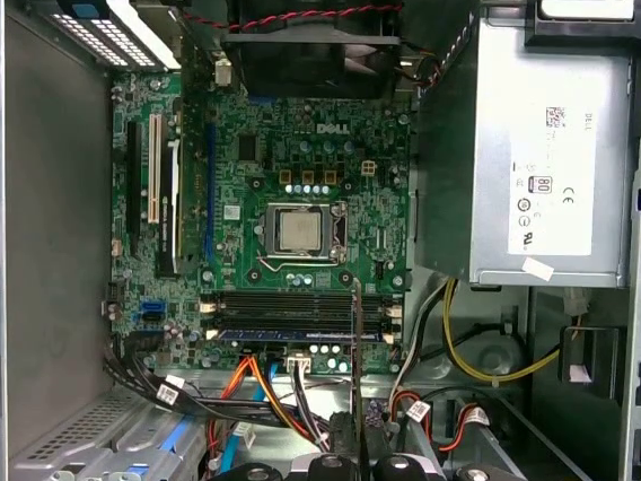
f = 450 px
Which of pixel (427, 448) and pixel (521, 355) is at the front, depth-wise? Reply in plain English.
Pixel (427, 448) is nearer.

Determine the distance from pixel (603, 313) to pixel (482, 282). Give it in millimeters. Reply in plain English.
It comes to 90 millimetres.

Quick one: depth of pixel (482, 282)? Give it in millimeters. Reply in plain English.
226 millimetres.

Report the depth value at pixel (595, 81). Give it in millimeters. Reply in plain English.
223 millimetres, roughly.

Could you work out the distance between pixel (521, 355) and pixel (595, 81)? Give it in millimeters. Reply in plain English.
roughly 237 millimetres

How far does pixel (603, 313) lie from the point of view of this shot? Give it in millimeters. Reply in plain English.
It's about 254 millimetres away.

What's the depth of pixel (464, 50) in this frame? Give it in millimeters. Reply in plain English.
That's 249 millimetres.

